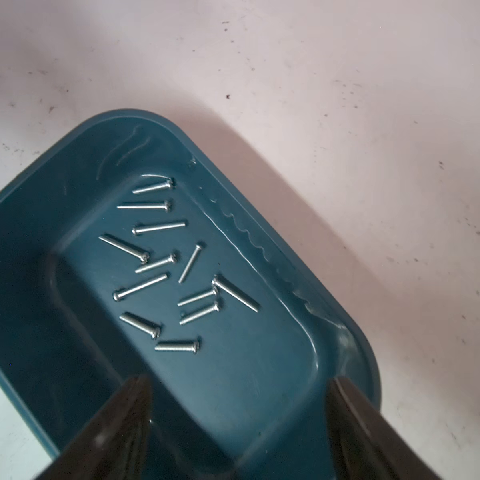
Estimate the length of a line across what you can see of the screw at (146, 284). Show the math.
Actual size ≈ 4.4 cm
Opposite edges: (113, 297), (167, 277)
Size in the image = √((167 - 113)² + (297 - 277)²) = 58 px
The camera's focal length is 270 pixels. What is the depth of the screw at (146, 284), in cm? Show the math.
Distance = focal length × actual size / size in the image = 270 × 4.4 / 58 = 20.5 cm
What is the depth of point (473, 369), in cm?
21.8
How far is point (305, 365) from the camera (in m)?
0.210
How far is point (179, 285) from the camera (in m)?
0.216
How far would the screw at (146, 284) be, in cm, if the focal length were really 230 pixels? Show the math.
Distance = focal length × actual size / size in the image = 230 × 4.4 / 58 = 17.4 cm
